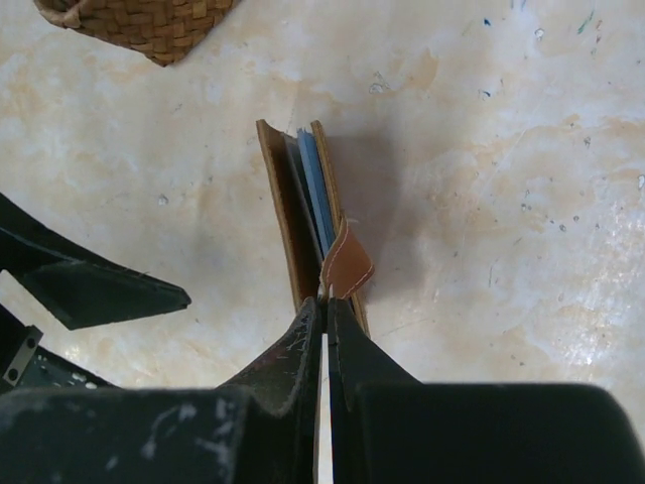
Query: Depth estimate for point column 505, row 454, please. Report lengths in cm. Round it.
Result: 3 centimetres
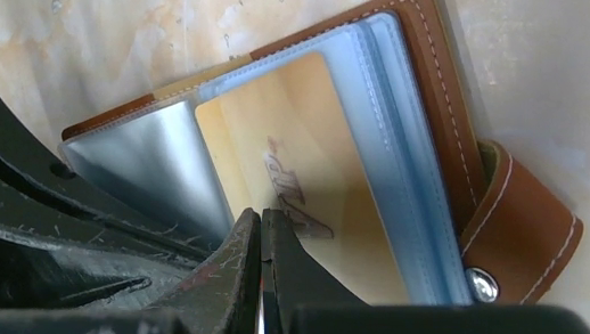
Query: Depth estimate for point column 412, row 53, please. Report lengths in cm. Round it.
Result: 12 centimetres
